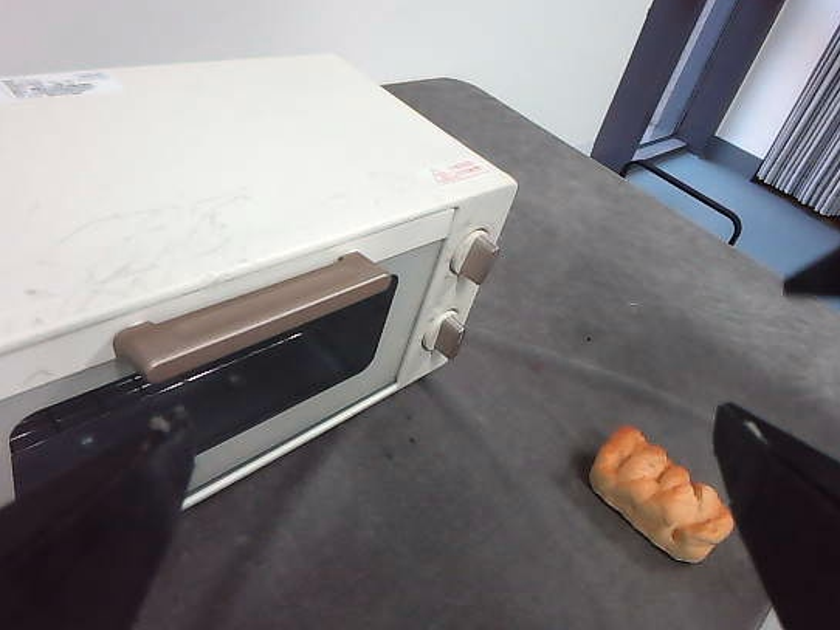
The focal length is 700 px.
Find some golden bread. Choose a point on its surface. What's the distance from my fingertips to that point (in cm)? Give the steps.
Where the fingertips would meet: at (462, 428), depth ≈ 12.3 cm
Golden bread: at (660, 493), depth ≈ 51.3 cm
Ahead = object depth − fingertip depth = 51.3 − 12.3 = 39.0 cm
Right of the fingertips ≈ 14.7 cm
Down from the fingertips ≈ 14.1 cm
Total distance = √(ahead² + right² + down²) = √(39.0² + 14.7² + 14.1²) = 44.0 cm
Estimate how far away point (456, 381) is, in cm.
60.8
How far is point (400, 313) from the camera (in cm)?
47.5
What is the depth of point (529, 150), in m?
1.054
